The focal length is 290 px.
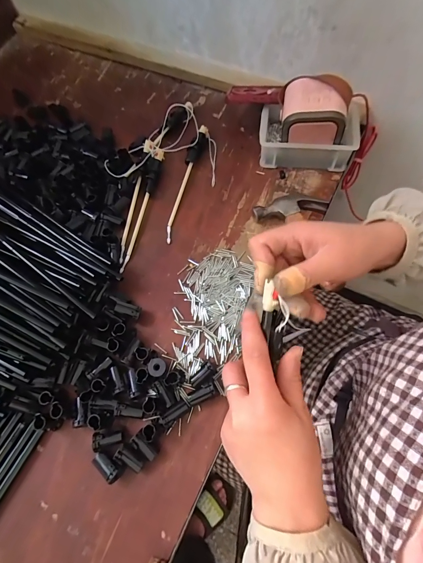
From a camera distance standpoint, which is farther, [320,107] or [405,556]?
[320,107]

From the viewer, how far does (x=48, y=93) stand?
24.47 inches

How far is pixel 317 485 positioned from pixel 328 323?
333 millimetres

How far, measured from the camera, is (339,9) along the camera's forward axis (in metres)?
0.394

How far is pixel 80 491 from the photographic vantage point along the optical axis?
1.138 feet

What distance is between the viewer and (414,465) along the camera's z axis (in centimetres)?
17.3

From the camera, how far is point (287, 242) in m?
0.237

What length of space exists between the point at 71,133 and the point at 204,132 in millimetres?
251

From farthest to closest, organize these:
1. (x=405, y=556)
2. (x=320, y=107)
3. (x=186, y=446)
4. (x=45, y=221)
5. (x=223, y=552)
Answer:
(x=223, y=552), (x=45, y=221), (x=320, y=107), (x=186, y=446), (x=405, y=556)

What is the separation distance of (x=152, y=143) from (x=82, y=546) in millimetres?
576

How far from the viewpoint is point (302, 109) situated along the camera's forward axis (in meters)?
0.400

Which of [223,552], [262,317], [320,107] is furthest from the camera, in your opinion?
[223,552]

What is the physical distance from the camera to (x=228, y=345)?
392 millimetres

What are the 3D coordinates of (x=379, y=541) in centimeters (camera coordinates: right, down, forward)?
(10.0, 15.5, 17.4)

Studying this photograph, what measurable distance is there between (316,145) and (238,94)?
0.526ft

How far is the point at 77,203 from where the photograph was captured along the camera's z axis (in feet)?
1.577

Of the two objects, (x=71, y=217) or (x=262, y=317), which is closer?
(x=262, y=317)

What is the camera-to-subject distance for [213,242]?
45.5 cm

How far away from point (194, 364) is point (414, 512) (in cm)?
26.2

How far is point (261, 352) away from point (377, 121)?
50.1cm

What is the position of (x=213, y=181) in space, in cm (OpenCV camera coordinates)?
(0.4, -16.9, 49.3)

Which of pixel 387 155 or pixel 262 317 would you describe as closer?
pixel 262 317

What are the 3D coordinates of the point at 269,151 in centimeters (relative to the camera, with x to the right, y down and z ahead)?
(9.1, -20.5, 46.1)
